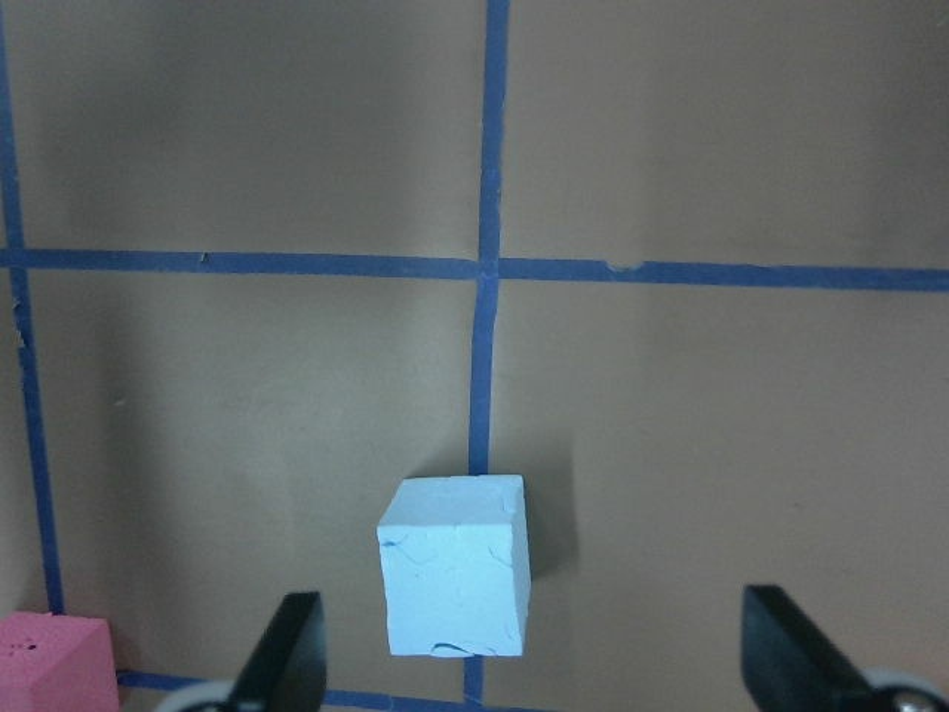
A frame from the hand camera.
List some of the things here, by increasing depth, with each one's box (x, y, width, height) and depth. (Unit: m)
light blue foam block: [377, 475, 154, 182], 0.289 m
pink foam block: [0, 613, 119, 99], 0.351 m

